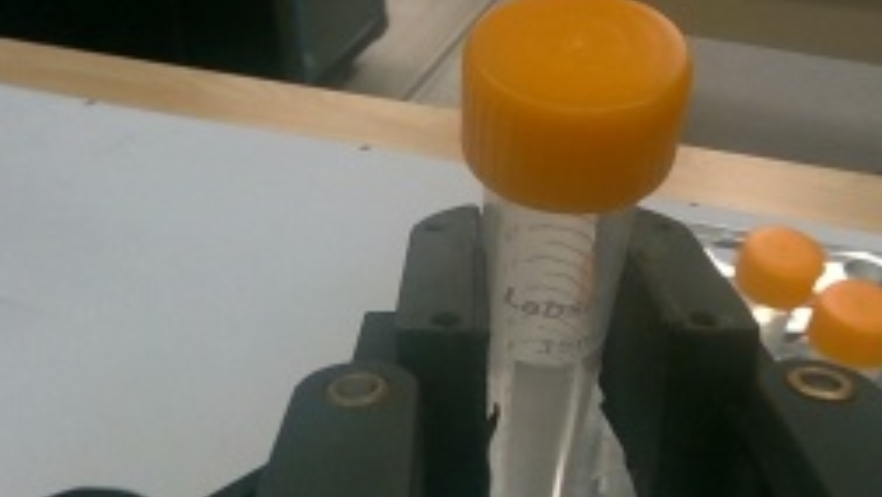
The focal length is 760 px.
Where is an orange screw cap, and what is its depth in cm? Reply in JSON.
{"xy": [782, 257], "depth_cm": 18.6}
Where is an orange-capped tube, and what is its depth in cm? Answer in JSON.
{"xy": [575, 54], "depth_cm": 6.0}
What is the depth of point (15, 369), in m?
0.33
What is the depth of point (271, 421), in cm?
30.8
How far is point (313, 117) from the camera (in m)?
0.54
